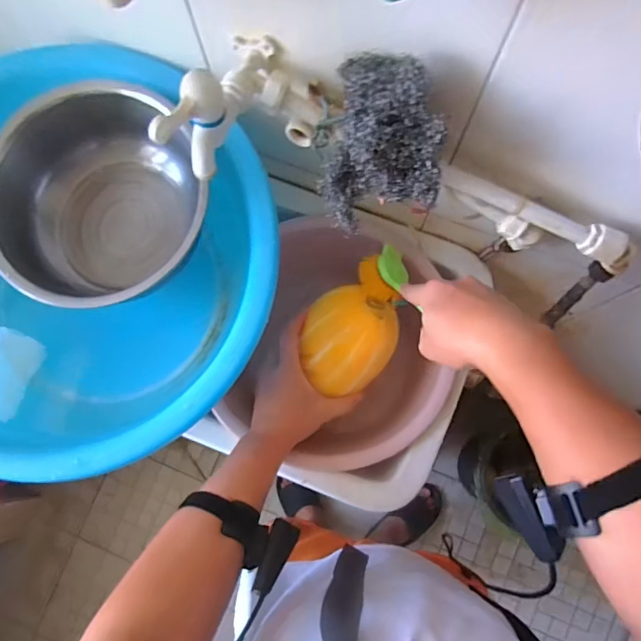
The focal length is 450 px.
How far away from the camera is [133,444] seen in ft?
1.29

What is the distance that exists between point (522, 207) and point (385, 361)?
198 mm

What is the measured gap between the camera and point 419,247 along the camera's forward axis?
579 millimetres

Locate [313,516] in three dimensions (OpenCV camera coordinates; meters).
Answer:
(-0.023, 0.576, 1.241)

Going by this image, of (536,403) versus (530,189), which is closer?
(536,403)

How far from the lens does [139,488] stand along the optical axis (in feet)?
4.21

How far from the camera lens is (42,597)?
1185 millimetres

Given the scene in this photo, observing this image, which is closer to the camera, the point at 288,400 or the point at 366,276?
the point at 288,400

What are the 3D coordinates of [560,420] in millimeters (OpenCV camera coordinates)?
(166, 73, 315)

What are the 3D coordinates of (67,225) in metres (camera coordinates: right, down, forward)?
(-0.267, -0.094, 0.482)

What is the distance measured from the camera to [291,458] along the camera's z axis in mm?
530

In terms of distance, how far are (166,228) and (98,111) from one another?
11.7 centimetres

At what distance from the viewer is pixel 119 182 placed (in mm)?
487

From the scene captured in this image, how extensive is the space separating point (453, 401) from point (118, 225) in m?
0.43

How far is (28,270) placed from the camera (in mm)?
440

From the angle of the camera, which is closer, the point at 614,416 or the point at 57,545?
the point at 614,416

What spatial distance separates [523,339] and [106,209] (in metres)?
0.43

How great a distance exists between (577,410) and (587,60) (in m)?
0.24

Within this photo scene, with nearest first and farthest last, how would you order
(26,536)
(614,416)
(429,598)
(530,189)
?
(614,416), (429,598), (530,189), (26,536)

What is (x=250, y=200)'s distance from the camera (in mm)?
456

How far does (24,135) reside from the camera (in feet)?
1.45

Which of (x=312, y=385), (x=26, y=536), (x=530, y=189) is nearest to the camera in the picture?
(x=530, y=189)

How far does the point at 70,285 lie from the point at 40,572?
3.976 feet
